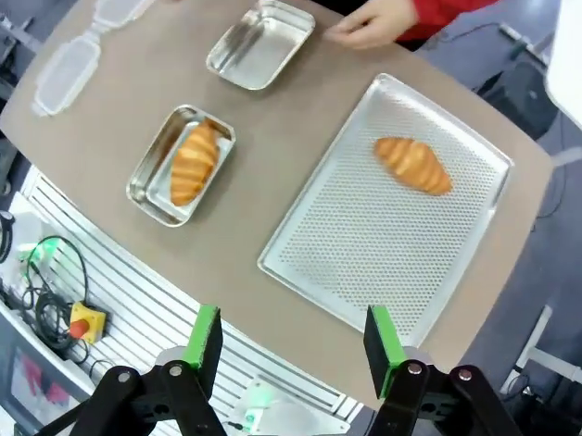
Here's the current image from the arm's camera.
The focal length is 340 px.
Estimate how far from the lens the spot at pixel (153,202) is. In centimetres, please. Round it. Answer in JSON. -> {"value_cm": 55}
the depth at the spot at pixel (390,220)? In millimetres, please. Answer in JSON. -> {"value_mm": 540}
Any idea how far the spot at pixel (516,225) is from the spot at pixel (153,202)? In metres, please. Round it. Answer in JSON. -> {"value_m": 0.66}
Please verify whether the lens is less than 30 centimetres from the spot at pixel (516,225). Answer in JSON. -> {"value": false}
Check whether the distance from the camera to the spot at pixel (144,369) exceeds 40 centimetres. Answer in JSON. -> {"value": true}
